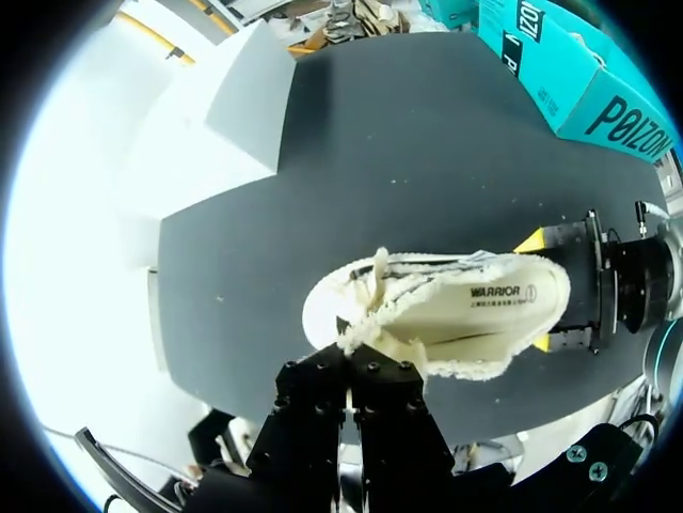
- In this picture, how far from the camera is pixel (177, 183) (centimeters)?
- 25.6 cm
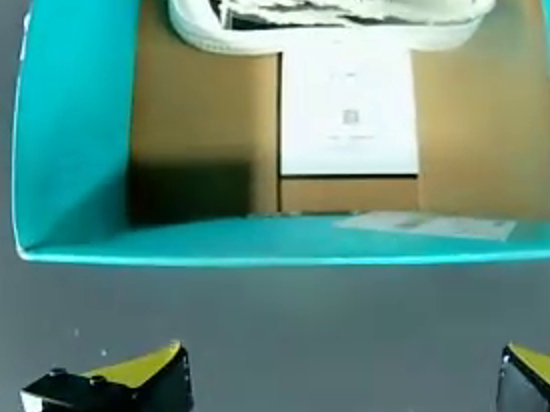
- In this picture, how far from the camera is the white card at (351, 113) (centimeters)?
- 34.4 cm
